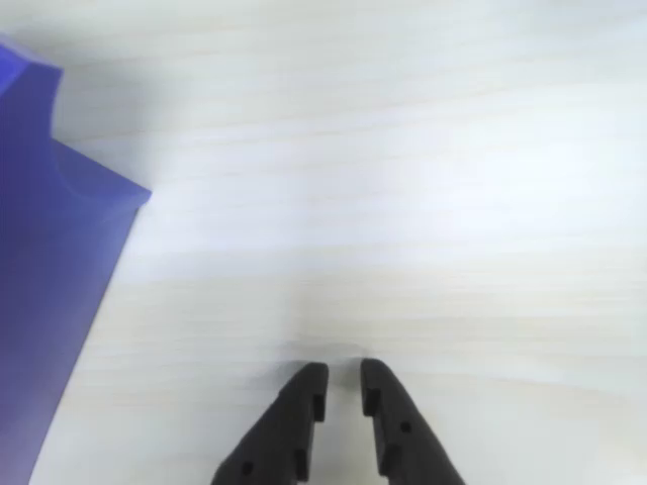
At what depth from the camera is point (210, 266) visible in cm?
12.0

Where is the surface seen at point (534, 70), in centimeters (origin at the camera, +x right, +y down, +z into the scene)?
(7.4, -6.1, 10.8)

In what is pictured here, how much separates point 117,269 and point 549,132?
0.147 meters

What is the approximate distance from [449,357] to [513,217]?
0.156 feet

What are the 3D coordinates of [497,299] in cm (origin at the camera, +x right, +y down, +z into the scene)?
(6.3, 1.1, 10.9)

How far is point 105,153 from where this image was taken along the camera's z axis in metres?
0.124

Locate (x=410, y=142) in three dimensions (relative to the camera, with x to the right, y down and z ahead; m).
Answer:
(0.037, -0.039, 0.112)

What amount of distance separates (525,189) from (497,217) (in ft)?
0.038

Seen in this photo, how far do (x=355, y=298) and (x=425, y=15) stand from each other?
0.093 m

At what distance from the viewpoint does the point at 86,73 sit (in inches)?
4.90

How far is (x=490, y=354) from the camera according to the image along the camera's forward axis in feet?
0.359

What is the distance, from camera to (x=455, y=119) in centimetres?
11.1

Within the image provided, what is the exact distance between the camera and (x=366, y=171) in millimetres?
114

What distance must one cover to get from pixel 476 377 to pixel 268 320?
0.068m

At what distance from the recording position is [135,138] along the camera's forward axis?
123 millimetres

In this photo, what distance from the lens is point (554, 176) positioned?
0.353 feet

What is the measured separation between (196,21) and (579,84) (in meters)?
0.125

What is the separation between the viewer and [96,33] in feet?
0.408
